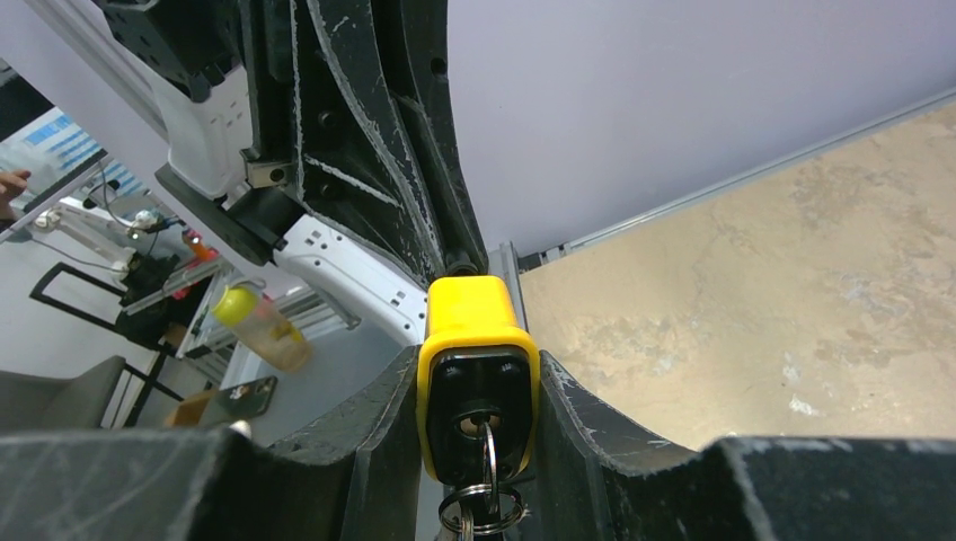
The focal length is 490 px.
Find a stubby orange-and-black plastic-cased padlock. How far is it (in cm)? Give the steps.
Pixel: (479, 357)
Opposite edges: (417, 379), (537, 383)
Size in pixels = sqrt((537 - 417)**2 + (383 - 379)**2) = 120 px
Actual size ~ 2.7 cm
Depth = focal length * actual size / size in pixels = 490 * 2.7 / 120 = 11.0 cm
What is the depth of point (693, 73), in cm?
63.9
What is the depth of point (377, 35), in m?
0.173
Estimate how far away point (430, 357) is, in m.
0.108
